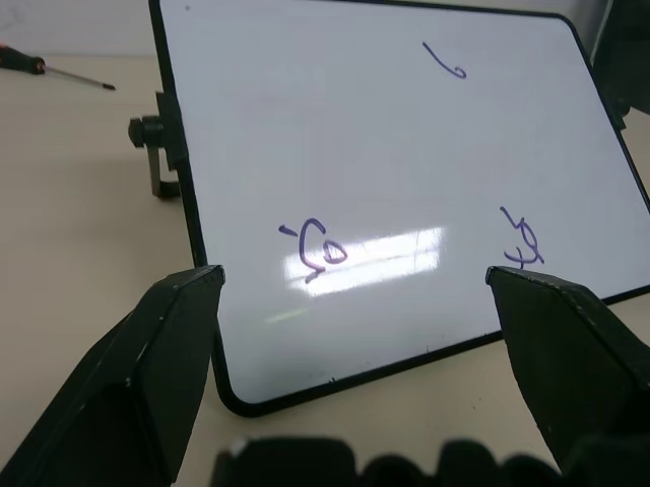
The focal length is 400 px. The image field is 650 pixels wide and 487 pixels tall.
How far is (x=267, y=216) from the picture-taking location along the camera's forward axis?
0.177 m

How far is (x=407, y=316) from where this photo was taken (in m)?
0.184

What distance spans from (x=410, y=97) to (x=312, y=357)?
15.1cm

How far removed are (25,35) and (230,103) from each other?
33.7 cm

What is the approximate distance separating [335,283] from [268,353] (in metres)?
0.042

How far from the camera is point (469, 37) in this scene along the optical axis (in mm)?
254

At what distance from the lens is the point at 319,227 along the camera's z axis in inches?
7.19

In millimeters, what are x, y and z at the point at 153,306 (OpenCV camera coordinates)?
(-31, 11, 72)

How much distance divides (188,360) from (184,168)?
4.45 inches

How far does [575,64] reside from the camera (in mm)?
282

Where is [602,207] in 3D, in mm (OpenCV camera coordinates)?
(174, -23, 250)

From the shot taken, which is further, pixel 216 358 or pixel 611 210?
pixel 611 210

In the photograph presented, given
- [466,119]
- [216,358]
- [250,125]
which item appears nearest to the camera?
[216,358]

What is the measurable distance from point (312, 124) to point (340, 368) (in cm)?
11.6

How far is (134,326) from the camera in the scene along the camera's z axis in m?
0.067

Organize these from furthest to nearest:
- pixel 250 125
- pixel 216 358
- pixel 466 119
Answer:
pixel 466 119
pixel 250 125
pixel 216 358

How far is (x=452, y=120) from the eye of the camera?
229 mm

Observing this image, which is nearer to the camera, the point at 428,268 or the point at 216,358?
the point at 216,358

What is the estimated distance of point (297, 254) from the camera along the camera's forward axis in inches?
6.92

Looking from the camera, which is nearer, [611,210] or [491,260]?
[491,260]

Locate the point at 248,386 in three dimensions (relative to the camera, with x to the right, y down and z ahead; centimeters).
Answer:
(-3.0, 5.5, 15.5)

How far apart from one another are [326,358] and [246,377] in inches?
1.32

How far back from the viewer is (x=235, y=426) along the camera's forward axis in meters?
0.153
